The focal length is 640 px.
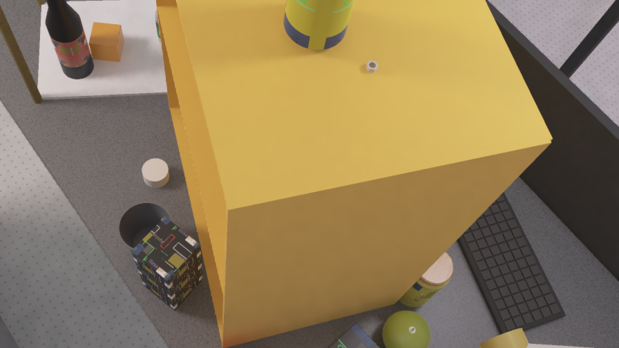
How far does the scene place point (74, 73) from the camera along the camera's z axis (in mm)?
1228

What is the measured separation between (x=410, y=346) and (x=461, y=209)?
0.40 metres

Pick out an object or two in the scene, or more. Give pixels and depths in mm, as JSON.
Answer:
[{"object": "cap", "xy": [155, 172], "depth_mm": 1158}, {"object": "cube", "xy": [106, 41], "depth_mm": 1230}, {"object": "box", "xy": [169, 263], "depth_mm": 932}, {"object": "keyboard", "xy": [508, 271], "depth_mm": 1176}]

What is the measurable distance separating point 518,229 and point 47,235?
133.3cm

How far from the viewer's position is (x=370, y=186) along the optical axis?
0.58 metres

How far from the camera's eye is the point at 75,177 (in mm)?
1165

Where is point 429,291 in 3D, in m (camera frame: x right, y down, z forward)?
(0.195, 0.190, 1.040)

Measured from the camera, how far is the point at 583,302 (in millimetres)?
1187

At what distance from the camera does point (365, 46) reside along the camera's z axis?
0.63 metres

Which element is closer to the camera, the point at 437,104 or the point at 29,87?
the point at 437,104

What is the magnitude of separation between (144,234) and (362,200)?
2.080 ft

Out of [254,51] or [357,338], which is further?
[357,338]

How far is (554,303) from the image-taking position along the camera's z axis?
116.3cm

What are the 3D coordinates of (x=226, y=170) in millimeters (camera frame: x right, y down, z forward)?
(-71, -3, 549)

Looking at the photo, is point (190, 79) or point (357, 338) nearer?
point (190, 79)

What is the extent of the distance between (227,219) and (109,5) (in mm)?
937

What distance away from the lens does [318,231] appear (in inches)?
25.60

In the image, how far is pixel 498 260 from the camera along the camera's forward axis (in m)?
1.18
